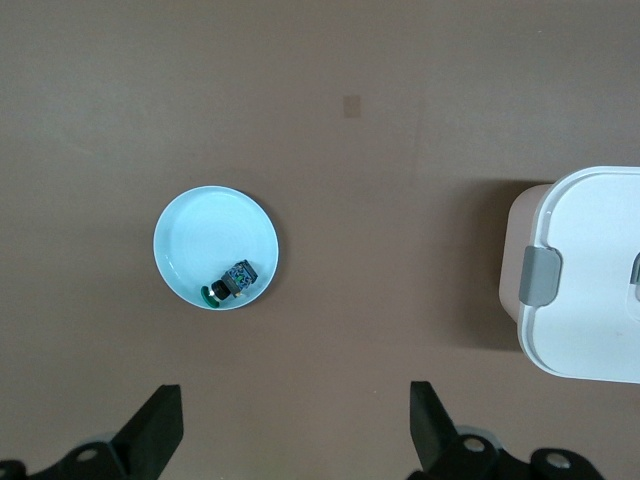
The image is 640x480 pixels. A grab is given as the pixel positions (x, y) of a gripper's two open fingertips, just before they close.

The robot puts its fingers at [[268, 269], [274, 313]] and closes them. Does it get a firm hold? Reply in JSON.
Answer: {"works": false, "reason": "finger_hits_object"}

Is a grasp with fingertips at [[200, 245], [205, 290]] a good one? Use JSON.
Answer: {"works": false, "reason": "too_narrow"}

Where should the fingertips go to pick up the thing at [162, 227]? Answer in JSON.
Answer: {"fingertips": [[225, 262], [252, 306]]}

